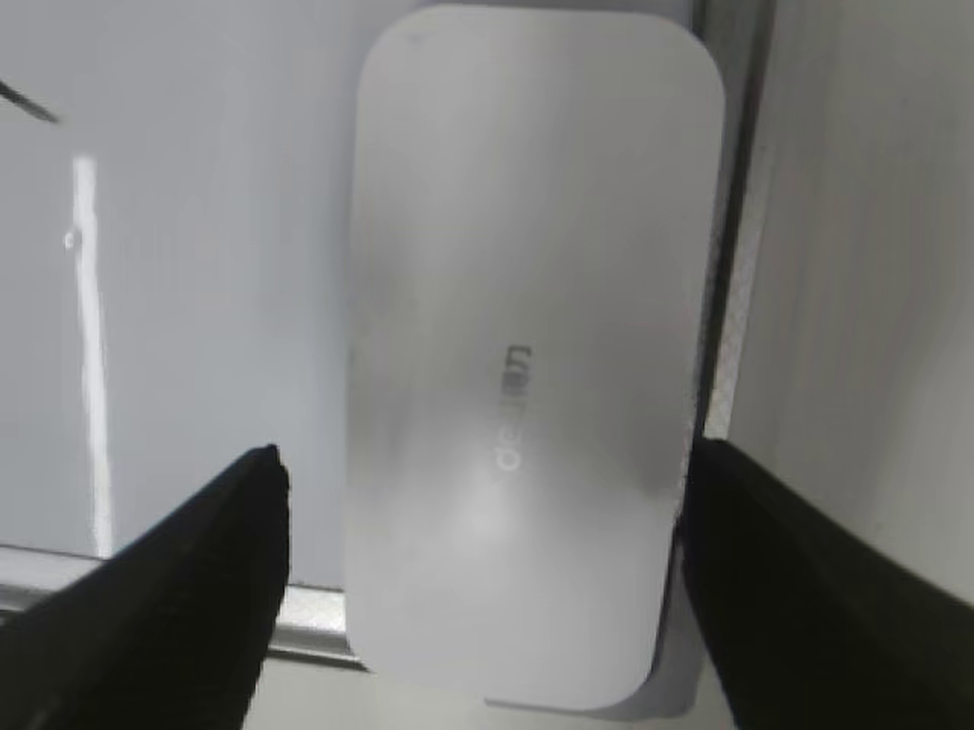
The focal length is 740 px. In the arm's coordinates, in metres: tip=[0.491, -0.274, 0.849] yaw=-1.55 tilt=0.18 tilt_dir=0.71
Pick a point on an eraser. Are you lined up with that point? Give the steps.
Eraser: at (534, 349)
Spot straight below the gripper: (493, 446)
Gap right in the image ≈ 0.007 m
Gap up in the image ≈ 0.019 m
Image right, in the arm's axes = (cos(yaw), sin(yaw)) = (cos(-1.55), sin(-1.55)) = (0.021, -1.000)
Image up, in the arm's axes = (-sin(yaw), cos(yaw)) = (1.000, 0.021)
Move = gap right × image right + gap up × image up = 0.007 × (0.021, -1.000) + 0.019 × (1.000, 0.021) = (0.019, -0.007) m
Goal = tip + move = (0.491, -0.274) + (0.019, -0.007) = (0.510, -0.281) m
Distance to move = √(0.019² + (-0.007)²) = 0.02025 m
Lined up (within 0.02 m)? 0.02025 ≥ 0.02, so no
